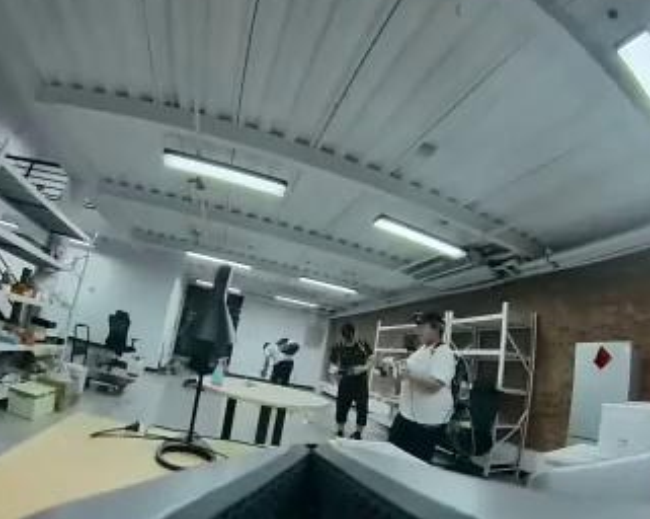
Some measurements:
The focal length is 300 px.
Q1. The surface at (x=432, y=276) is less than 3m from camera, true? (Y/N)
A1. N

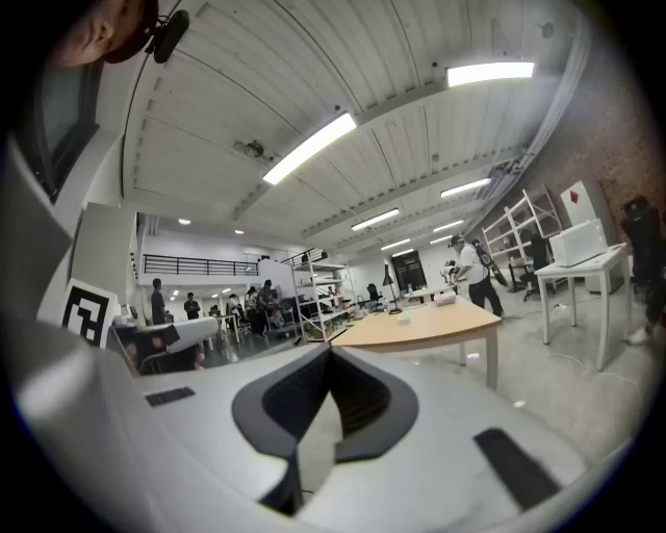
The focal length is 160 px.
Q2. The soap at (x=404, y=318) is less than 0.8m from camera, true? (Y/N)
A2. N

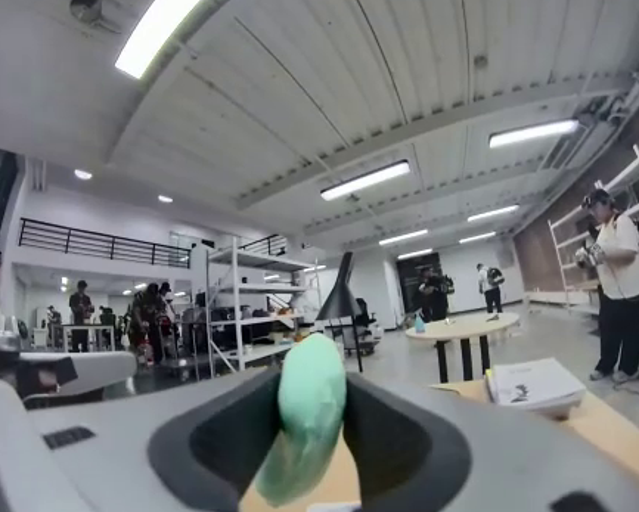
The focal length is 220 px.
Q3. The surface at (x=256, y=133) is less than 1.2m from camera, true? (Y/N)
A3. N

